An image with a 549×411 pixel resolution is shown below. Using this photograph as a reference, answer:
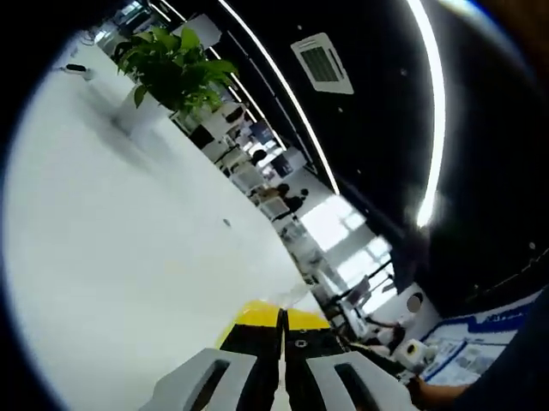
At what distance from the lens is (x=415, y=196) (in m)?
2.639

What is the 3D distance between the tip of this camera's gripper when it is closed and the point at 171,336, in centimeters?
17.7

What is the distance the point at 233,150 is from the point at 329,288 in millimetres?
3011

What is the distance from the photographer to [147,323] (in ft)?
0.487

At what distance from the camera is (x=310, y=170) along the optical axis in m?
6.751

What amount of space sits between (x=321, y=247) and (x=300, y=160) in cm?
332.0

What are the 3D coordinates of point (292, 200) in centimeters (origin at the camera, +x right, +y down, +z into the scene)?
(19.1, -45.3, 369.1)

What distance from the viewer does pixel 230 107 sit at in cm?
219.9

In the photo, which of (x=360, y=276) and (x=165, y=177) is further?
(x=360, y=276)

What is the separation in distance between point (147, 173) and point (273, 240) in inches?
33.27

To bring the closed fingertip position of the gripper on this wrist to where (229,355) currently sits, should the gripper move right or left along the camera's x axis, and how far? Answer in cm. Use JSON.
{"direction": "left", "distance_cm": 1.8}

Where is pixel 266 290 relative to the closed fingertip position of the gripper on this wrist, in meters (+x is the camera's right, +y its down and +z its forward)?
(-0.051, 0.160, 0.411)

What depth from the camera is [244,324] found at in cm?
8.2

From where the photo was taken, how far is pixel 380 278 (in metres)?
3.795

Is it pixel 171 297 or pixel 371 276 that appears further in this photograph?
pixel 371 276

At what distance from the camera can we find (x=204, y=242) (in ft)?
1.333

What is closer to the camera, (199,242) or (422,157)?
(199,242)

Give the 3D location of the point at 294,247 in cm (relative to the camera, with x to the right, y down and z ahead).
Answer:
(31.4, 68.7, 514.0)

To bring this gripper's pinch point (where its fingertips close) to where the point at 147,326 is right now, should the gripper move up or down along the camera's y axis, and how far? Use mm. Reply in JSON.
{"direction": "down", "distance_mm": 75}

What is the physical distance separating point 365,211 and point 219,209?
203.94 inches

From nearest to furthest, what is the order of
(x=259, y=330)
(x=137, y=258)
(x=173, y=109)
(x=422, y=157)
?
(x=259, y=330) → (x=137, y=258) → (x=173, y=109) → (x=422, y=157)

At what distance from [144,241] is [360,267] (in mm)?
4931

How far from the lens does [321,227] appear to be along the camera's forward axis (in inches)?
216.54

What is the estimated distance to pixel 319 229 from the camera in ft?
17.925

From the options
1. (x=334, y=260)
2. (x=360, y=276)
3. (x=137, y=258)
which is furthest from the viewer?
(x=334, y=260)

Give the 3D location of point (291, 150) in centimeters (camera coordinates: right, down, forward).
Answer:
(27.9, -267.3, 628.9)

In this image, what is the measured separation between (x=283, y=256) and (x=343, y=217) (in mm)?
4738
